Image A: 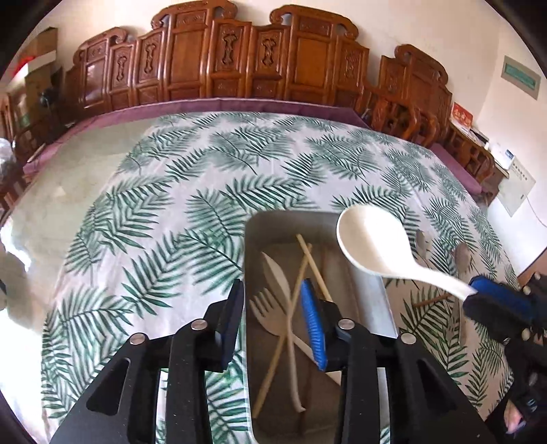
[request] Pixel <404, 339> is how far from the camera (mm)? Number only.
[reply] 62
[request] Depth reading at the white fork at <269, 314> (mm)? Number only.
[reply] 191
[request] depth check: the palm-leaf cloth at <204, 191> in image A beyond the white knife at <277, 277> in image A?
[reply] Yes.
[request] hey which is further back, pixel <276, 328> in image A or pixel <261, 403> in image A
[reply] pixel <276, 328> in image A
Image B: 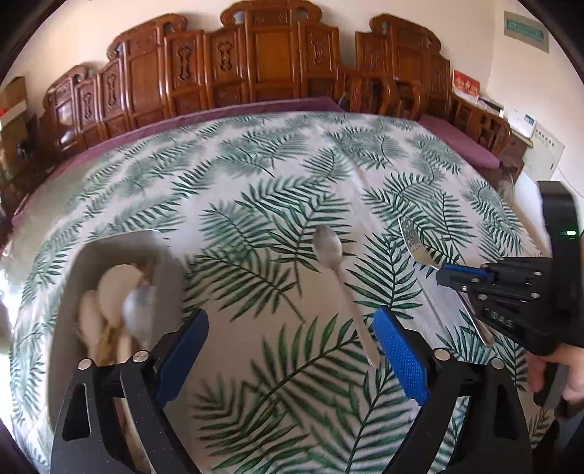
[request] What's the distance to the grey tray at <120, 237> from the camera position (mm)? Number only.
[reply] 169
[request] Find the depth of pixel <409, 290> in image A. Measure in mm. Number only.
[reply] 224
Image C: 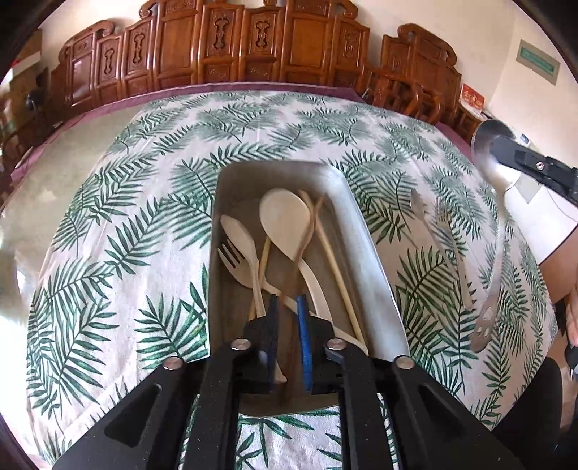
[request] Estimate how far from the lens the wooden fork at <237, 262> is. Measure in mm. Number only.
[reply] 180
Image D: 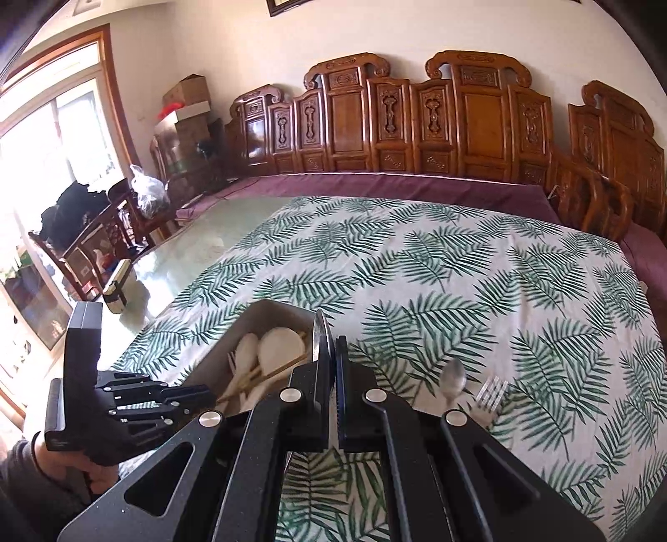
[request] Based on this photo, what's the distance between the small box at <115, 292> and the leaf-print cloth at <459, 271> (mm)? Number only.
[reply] 745
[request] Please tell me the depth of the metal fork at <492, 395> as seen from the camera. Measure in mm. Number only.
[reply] 223
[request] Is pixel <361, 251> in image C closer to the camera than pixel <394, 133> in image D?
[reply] Yes.
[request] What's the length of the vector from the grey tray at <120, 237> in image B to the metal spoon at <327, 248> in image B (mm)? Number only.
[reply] 204
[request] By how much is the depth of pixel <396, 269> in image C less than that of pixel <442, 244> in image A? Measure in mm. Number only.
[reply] 66
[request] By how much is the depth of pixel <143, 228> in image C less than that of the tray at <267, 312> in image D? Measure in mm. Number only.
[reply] 130
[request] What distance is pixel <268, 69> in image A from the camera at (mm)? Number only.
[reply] 908
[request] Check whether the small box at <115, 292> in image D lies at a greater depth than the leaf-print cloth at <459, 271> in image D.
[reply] Yes.
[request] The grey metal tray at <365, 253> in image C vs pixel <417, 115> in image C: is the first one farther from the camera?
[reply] No.
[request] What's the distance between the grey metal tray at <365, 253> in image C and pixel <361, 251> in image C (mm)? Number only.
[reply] 7
